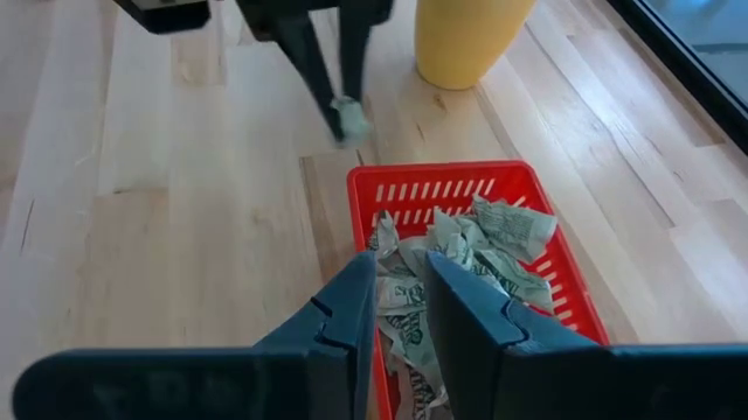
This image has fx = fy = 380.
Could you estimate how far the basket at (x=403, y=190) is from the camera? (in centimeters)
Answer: Close to 22.6 cm.
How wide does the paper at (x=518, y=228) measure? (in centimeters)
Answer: About 2.5 cm across.
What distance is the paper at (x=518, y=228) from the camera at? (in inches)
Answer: Roughly 8.3 in from the viewpoint.
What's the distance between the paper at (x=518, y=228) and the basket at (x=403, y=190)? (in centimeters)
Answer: My estimate is 6.8 cm.
